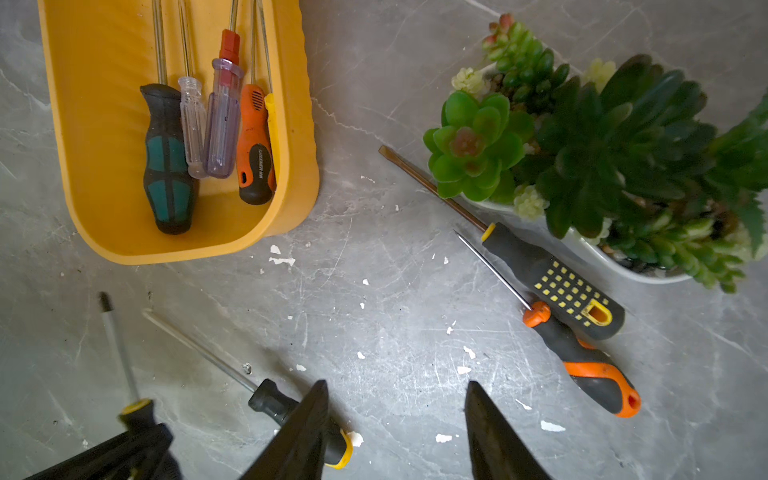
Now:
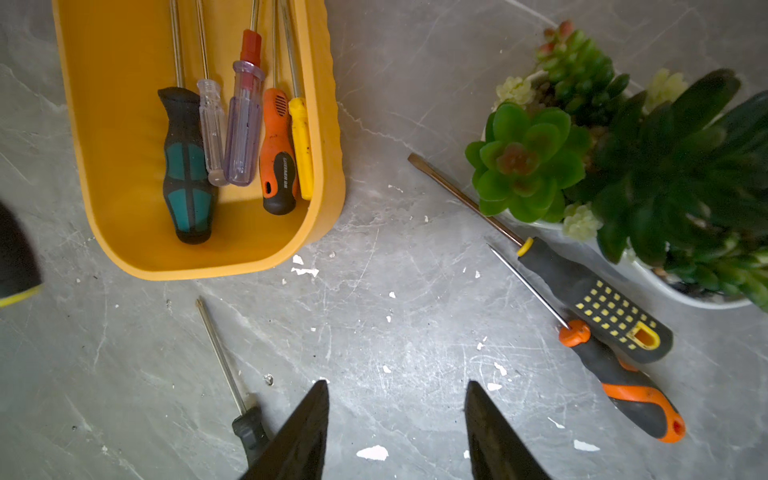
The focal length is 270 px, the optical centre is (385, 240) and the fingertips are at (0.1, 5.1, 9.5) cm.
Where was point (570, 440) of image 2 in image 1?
[537, 421]
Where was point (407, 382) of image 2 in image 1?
[381, 367]
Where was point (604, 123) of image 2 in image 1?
[551, 110]
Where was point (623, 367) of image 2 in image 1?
[581, 345]
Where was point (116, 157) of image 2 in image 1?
[97, 149]
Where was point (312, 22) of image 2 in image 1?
[280, 22]
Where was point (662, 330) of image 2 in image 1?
[614, 307]
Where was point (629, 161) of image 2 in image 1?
[568, 142]
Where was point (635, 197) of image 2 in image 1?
[567, 172]
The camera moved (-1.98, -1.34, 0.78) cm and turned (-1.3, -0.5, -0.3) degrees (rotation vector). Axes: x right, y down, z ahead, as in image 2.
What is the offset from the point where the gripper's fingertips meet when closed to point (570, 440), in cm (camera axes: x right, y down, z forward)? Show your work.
Same point in image 1: (537, 421)
Lens distortion: small
Corrected for the turn = (537, 421) rotated by (1.3, 0.5, 0.3) degrees = (537, 414)
Shift in x = 537 − 570 = -33 px
Pixels from centre = 537 − 385 = 152 px
Depth = (focal length × move right − pixels from centre × move ahead) ÷ shift = (270 × (-1.98) − 152 × 0.78) ÷ (-33) = (-534.6 − 118.56) ÷ (-33) = -653.16 ÷ (-33) = 19.8 cm
Right of the camera ≈ 13.6 cm
Down from the camera ≈ 13.8 cm
Offset = (right, down, depth) − fingertips = (13.6, 13.8, 19.8) − (0.1, 5.1, 9.5) = (13.5, 8.7, 10.3) cm
Between the fingers? no
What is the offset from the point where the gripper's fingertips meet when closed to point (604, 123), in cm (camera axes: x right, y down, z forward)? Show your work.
Same point in image 1: (551, 110)
Lens distortion: small
Corrected for the turn = (551, 110) rotated by (1.3, 0.5, 0.3) degrees = (557, 103)
Shift in x = 557 − 604 = -47 px
Pixels from centre = 557 − 385 = 172 px
Depth = (focal length × move right − pixels from centre × move ahead) ÷ shift = (270 × (-1.98) − 172 × 0.78) ÷ (-47) = (-534.6 − 134.16) ÷ (-47) = -668.76 ÷ (-47) = 14.2 cm
Right of the camera ≈ 11.5 cm
Down from the camera ≈ -5.8 cm
Offset = (right, down, depth) − fingertips = (11.5, -5.8, 14.2) − (0.1, 5.1, 9.5) = (11.4, -10.9, 4.7) cm
Between the fingers? no
